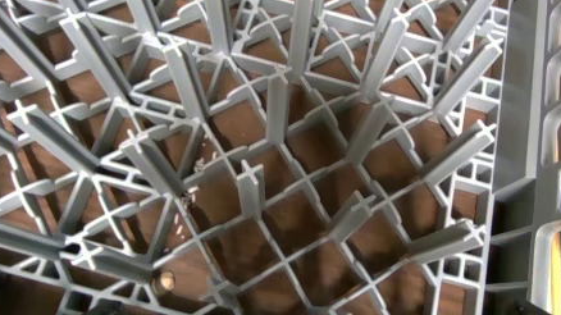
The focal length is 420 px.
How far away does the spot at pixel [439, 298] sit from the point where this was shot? 10.0 inches
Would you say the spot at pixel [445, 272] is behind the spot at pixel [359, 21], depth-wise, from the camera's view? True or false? False
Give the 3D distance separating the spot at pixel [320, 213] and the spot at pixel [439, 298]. 3.7 inches
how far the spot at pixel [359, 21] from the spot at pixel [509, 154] 5.6 inches
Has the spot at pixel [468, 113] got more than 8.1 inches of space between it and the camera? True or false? True
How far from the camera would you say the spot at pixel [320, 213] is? 10.4 inches
